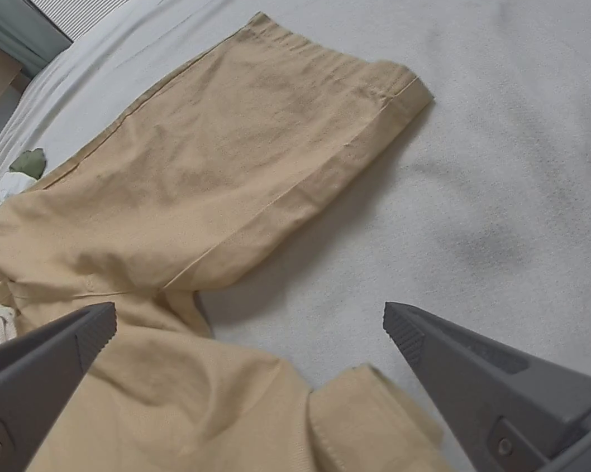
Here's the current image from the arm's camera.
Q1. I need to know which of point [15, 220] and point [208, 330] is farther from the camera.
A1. point [15, 220]

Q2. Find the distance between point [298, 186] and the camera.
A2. 0.139 m

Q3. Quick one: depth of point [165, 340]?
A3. 0.142 m

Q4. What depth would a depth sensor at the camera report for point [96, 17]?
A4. 0.780 m

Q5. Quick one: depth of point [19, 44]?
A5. 0.676 m

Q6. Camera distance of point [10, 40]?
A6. 0.639 m

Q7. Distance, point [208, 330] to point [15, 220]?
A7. 0.291 m

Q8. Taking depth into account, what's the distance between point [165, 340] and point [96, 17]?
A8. 1.349 m

